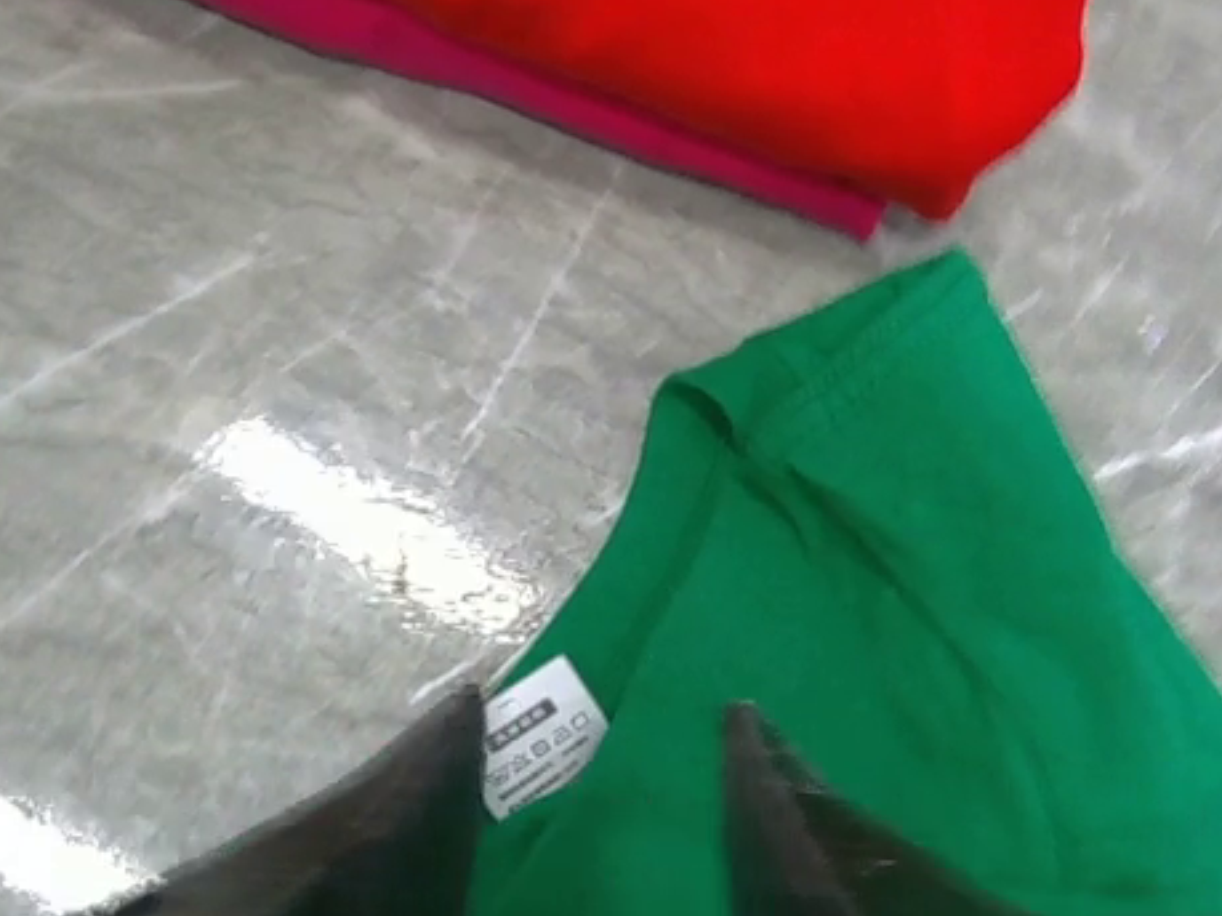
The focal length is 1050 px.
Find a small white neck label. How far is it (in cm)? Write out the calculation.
Position in the image: (544, 722)
Endpoints: (502, 694), (561, 786)
Apparent span = sqrt((561 - 502)^2 + (786 - 694)^2) = 109 px
Real span: about 2.3 cm
Distance from the camera = focal length * real span / apparent span = 1050 * 2.3 / 109 = 22.2 cm
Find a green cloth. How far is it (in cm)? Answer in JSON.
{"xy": [863, 549], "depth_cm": 22.9}
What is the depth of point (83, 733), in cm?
20.9
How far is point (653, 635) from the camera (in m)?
0.228
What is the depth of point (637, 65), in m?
0.205
